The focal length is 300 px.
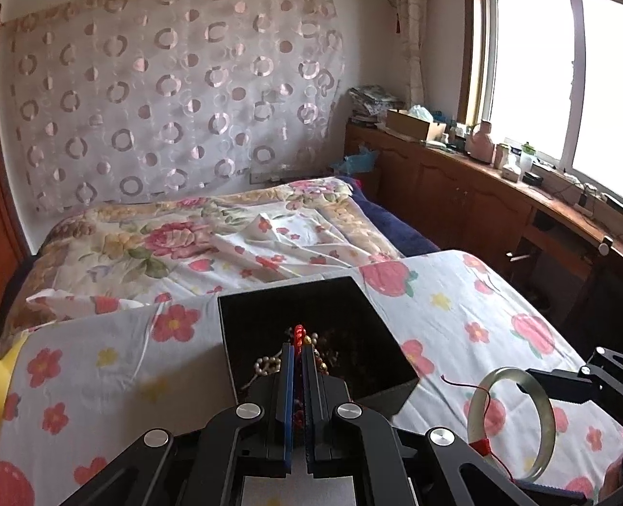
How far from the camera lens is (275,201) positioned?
1252 millimetres

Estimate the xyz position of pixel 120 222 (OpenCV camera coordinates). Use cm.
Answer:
(-74.9, -13.6, 99.0)

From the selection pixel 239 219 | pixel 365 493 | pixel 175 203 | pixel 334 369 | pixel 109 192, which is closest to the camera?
pixel 365 493

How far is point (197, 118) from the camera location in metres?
1.652

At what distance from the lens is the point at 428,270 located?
40.1cm

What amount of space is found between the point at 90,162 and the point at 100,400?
1.872 metres

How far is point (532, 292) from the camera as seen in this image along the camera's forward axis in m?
1.280

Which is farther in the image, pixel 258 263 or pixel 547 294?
pixel 547 294

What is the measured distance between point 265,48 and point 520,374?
2.056m

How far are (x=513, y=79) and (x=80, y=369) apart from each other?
2.248m

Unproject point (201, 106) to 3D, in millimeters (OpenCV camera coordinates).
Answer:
(-679, -941, 1619)

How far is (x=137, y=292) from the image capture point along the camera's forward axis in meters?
0.703

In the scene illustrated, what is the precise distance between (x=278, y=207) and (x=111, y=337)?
982 mm

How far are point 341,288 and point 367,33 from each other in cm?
230.3

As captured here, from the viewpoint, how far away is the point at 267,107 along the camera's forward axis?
5.934 ft

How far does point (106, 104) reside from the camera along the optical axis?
131.3 cm

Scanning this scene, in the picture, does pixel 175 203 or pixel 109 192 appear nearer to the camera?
pixel 175 203

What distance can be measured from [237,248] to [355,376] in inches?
27.55

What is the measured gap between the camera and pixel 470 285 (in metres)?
0.381

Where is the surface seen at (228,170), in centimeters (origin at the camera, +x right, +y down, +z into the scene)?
(-55.9, -57.3, 193.0)

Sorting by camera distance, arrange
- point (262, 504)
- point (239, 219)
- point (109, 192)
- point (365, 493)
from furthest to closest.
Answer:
1. point (109, 192)
2. point (239, 219)
3. point (262, 504)
4. point (365, 493)

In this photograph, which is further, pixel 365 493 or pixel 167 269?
pixel 167 269

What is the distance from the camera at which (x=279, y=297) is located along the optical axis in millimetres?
260
